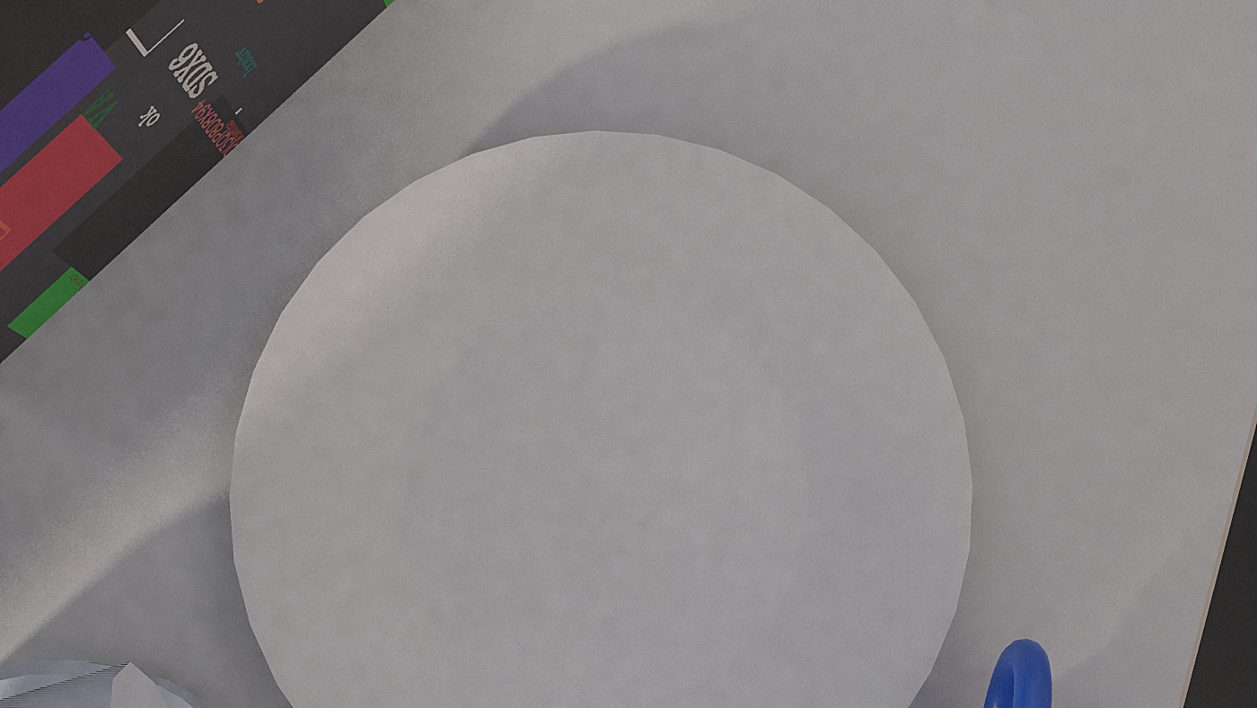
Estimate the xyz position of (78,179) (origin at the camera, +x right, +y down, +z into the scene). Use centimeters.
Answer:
(-15.0, -4.8, 56.3)

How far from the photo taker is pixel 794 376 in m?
0.617

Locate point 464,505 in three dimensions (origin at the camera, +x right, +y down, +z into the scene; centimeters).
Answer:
(-4.9, 4.5, 61.3)

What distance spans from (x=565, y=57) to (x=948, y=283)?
137mm

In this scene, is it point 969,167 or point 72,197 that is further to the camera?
point 969,167

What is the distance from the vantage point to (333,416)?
2.000 ft

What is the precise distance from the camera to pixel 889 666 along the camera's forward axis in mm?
591

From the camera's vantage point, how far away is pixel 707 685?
603 millimetres

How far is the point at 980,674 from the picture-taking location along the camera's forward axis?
608 mm

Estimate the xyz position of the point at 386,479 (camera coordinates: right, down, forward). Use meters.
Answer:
(-0.072, 0.037, 0.613)

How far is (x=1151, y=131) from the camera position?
636 mm

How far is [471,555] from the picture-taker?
0.610m

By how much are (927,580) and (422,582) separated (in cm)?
14.8

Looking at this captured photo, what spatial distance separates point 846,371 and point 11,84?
253 mm

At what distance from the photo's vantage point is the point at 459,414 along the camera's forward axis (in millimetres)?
618

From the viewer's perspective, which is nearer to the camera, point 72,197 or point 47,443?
point 72,197

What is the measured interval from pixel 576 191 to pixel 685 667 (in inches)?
5.69

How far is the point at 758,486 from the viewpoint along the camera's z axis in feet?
2.013

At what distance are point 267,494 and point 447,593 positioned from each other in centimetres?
6.0

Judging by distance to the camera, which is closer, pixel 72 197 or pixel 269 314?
pixel 72 197

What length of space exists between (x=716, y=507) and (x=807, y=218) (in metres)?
0.090
